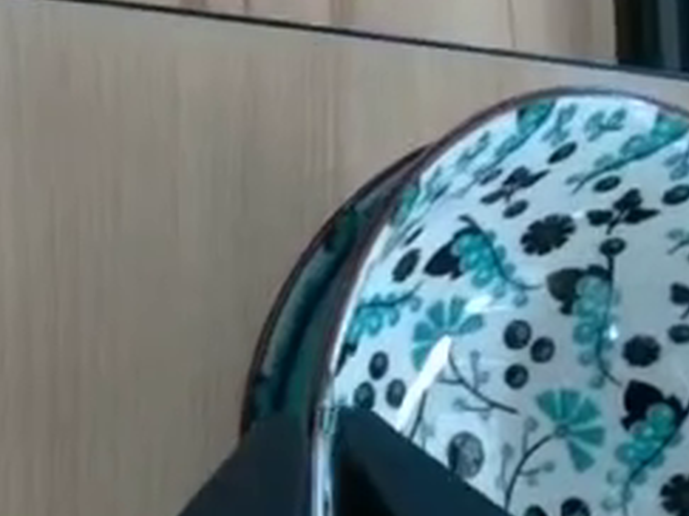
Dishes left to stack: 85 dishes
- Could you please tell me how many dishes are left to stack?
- There are 85 dishes left to stack.
- What depth would a depth sensor at the camera report for the floral bowl at <605, 384> (centimetres)? No need to be exact. Spell it out.
- nineteen centimetres
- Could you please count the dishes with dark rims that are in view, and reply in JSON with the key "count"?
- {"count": 2}
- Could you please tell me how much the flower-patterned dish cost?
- I'm sorry, but the photo can't tell me what the dish cost.
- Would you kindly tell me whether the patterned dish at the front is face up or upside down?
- The patterned dish at the front is face up, with its decorated inside showing.
- Which one's further back, the spot at <455, 55> or the spot at <404, 389>?
- the spot at <455, 55>
